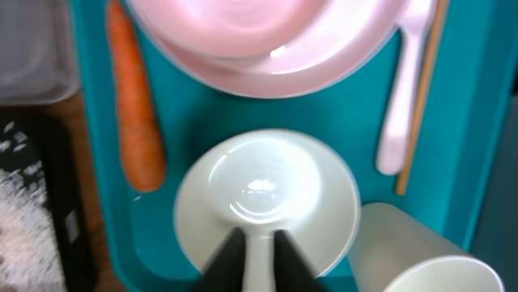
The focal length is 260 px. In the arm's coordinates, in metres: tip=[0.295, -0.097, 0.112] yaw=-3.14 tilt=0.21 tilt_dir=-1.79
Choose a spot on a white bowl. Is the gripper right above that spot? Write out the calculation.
White bowl: pixel (266, 203)
Going straight down, the gripper lands at: (252, 162)
Error right in the picture ≈ 0.011 m
Error up in the picture ≈ -0.032 m
Picture right, in the arm's axes = (cos(yaw), sin(yaw)) = (cos(-3.14), sin(-3.14)) = (-1.000, -0.002)
Picture up, in the arm's axes = (-sin(yaw), cos(yaw)) = (0.002, -1.000)
Move = error right * picture right + error up * picture up = 0.011 * (-1.000, -0.002) + (-0.032) * (0.002, -1.000) = (-0.011, 0.032) m
Goal = tip + move = (0.295, -0.097) + (-0.011, 0.032) = (0.284, -0.065) m
Distance to move = sqrt((-0.011)^2 + 0.032^2) = 0.034 m
Lined up (within 0.02 m)? 0.034 >= 0.02, so no
